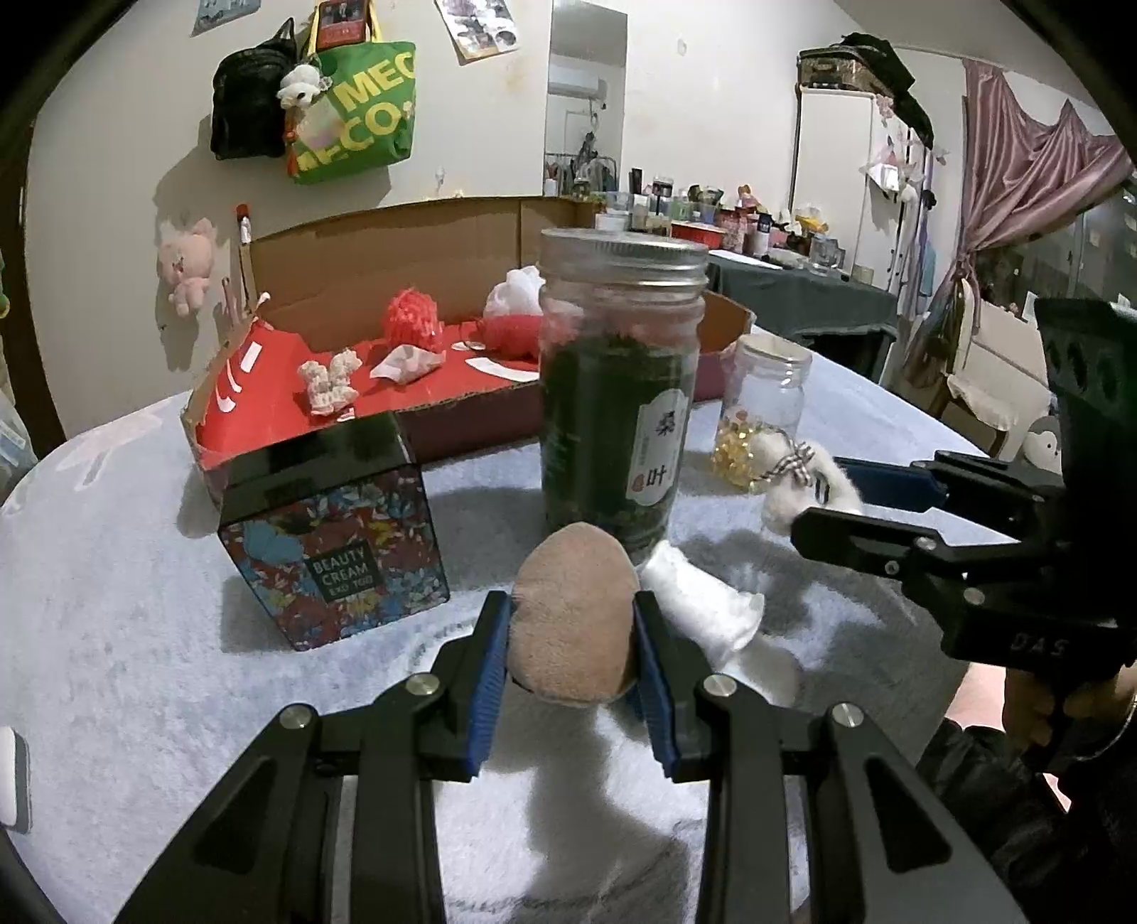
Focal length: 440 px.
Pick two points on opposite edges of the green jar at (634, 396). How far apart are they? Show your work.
Physical size ~ 5.1 cm
Edges: (542, 390), (691, 401)
Size in pixels = sqrt((691 - 542)**2 + (401 - 390)**2) = 149 px
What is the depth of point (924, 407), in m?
1.94
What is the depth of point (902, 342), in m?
1.94
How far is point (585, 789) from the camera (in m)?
0.11
